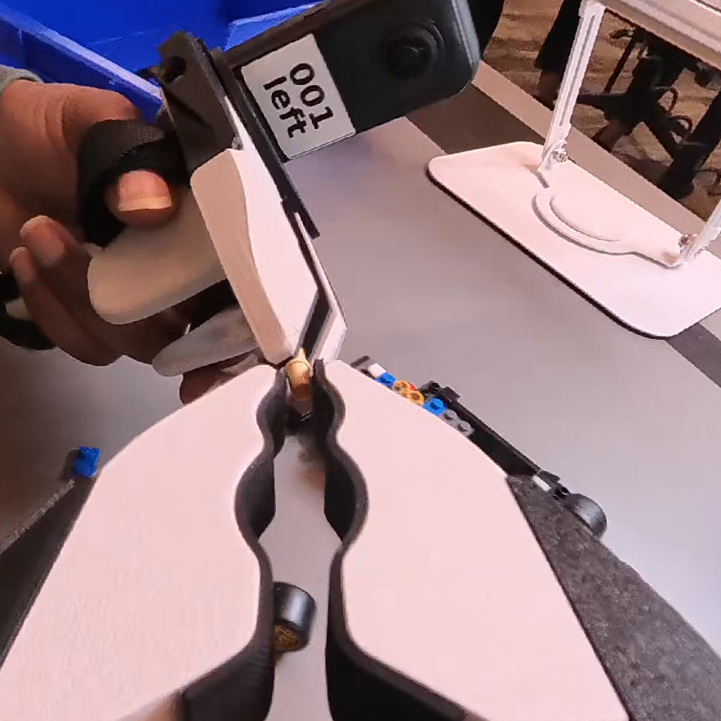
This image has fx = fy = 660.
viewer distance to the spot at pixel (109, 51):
533mm.
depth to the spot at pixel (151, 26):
580mm.
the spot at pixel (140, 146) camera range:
173mm.
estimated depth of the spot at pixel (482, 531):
87mm.
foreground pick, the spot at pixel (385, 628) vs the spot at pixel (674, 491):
The spot at pixel (385, 628).
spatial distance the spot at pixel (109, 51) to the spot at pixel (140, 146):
433mm.
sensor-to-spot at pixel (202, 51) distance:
212mm.
